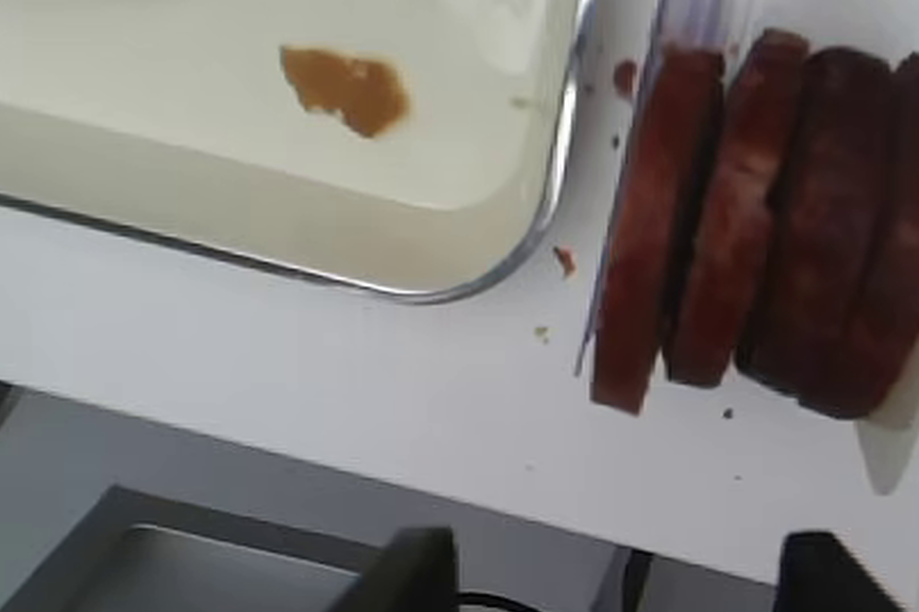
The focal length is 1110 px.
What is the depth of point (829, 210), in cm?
16.2
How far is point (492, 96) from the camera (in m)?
0.215
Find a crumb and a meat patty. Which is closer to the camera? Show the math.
Crumb: pixel (626, 71), depth ≈ 21.2 cm
Meat patty: pixel (763, 105), depth ≈ 16.1 cm
Compare the depths: 16.1 < 21.2
Answer: meat patty
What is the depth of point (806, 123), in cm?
16.4
